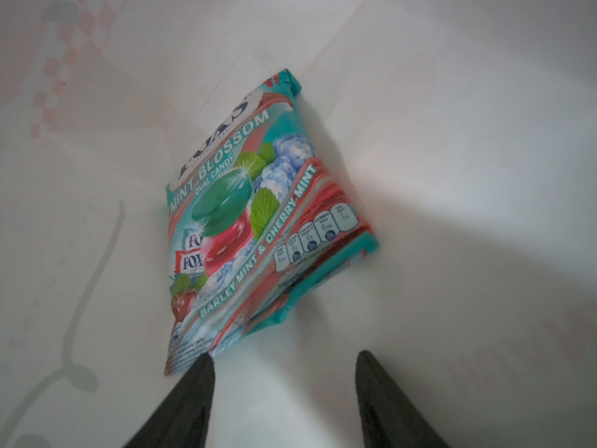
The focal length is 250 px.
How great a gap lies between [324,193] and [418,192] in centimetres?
3.5

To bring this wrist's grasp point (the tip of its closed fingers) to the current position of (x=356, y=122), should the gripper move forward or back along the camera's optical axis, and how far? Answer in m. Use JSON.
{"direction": "forward", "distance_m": 0.023}

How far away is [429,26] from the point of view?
0.098 m

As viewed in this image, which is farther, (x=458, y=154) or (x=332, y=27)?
(x=332, y=27)

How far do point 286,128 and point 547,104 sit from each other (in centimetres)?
9.1

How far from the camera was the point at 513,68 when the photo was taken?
0.265 feet

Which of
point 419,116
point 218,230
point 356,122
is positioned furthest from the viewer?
point 218,230

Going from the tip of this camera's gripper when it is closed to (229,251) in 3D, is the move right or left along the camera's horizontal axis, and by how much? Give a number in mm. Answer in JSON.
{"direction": "left", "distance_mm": 31}

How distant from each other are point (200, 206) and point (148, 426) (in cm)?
11.0

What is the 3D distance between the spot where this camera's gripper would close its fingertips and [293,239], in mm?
47

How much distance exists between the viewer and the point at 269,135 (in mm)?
127

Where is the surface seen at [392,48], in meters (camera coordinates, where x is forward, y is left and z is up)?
(0.108, -0.040, 0.069)

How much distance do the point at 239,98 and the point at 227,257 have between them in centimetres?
10.5

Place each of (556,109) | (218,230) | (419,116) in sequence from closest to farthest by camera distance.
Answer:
(556,109), (419,116), (218,230)

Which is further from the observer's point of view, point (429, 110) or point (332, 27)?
point (332, 27)

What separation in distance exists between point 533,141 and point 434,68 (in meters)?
0.040

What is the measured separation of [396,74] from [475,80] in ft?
0.095

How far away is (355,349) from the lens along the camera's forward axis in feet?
0.361

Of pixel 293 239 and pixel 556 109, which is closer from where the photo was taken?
pixel 556 109

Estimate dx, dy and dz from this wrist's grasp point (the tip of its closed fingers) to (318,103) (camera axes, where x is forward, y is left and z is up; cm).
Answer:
(3.9, -1.7, 11.0)

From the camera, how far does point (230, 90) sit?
0.173 meters

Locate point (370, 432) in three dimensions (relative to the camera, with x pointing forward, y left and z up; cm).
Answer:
(8.2, -2.3, -6.3)

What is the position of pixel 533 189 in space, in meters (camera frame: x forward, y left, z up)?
(0.076, -0.067, 0.009)

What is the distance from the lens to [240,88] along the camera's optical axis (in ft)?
0.553

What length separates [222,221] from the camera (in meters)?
0.140

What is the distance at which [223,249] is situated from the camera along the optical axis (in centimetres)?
13.7

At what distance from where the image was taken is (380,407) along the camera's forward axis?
2.87 inches
